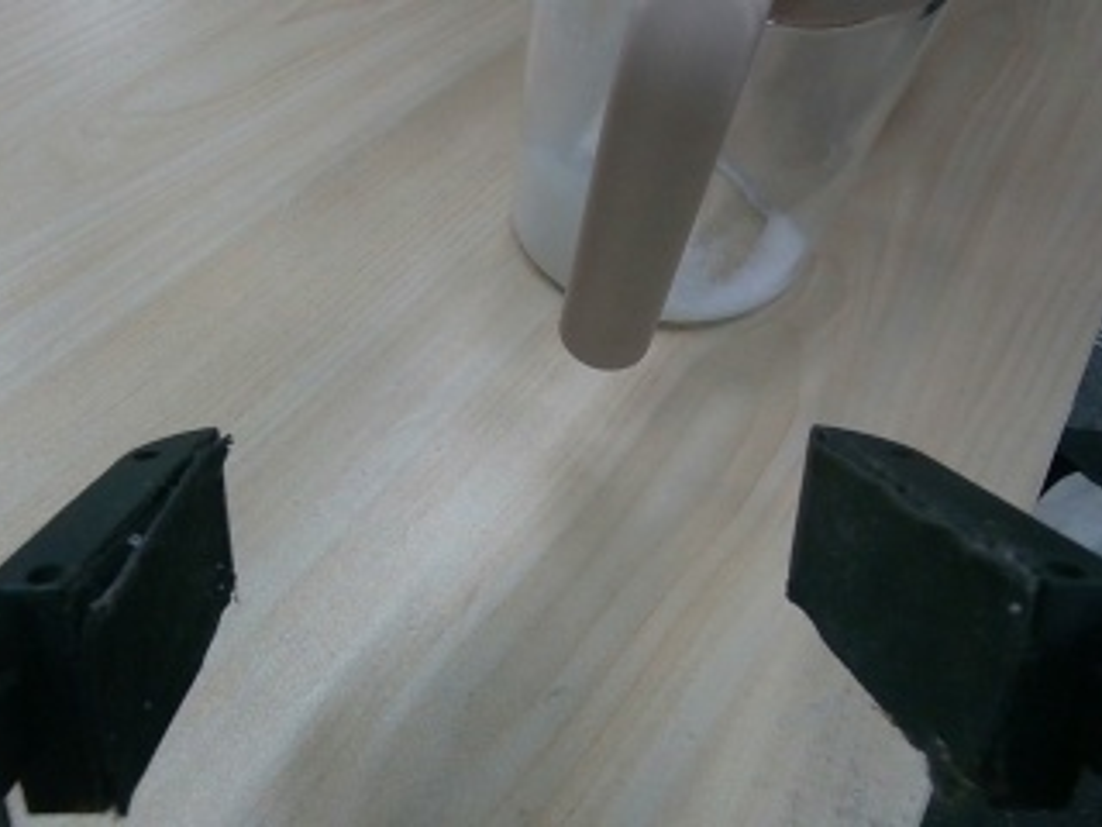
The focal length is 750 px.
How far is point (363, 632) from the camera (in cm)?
14.1
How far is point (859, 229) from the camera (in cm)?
21.0
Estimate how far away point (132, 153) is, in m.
0.22
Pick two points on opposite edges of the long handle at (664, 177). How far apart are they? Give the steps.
Actual span ≈ 1.7 cm
Edge pixels: (598, 155), (703, 191)
Span in pixels = √((703 - 598)² + (191 - 155)²) = 111 px
